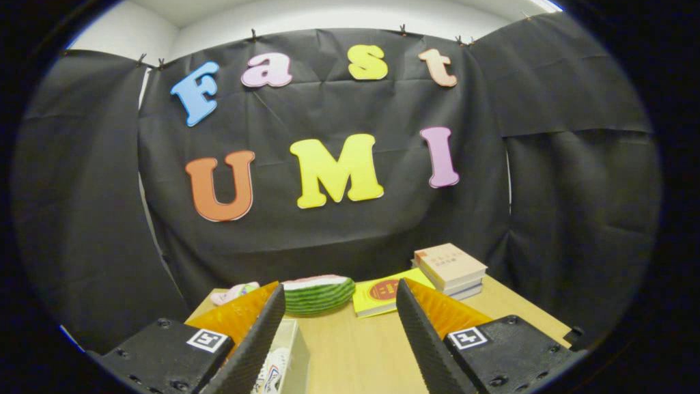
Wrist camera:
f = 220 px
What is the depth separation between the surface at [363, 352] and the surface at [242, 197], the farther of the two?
36.1 cm

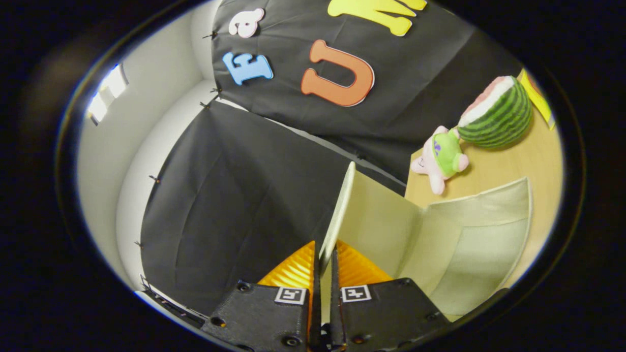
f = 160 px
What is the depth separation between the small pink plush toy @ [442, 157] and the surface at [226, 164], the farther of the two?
54.4 cm

